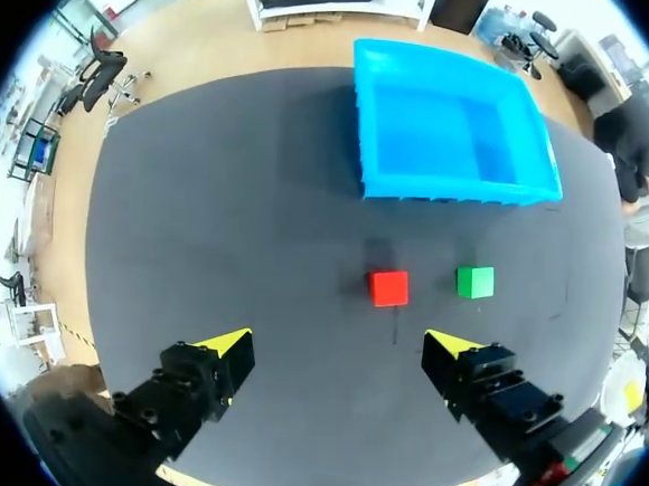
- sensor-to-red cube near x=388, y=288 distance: 0.195 m.
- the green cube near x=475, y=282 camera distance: 0.191 m.
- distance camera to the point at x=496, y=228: 0.221 m.
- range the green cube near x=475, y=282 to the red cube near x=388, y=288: 0.089 m.
